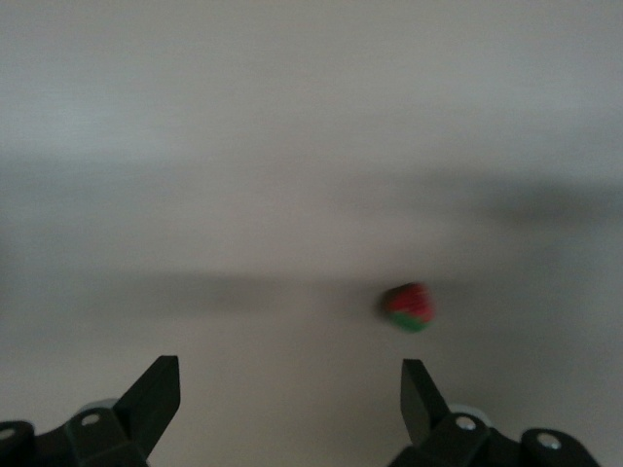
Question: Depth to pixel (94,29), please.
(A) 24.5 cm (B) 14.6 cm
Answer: A

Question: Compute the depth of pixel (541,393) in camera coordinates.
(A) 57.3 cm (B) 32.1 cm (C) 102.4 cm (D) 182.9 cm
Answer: B

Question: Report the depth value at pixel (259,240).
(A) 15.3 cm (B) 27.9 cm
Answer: B

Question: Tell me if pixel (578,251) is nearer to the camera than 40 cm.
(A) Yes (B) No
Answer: A

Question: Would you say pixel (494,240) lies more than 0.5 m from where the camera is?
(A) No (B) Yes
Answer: A

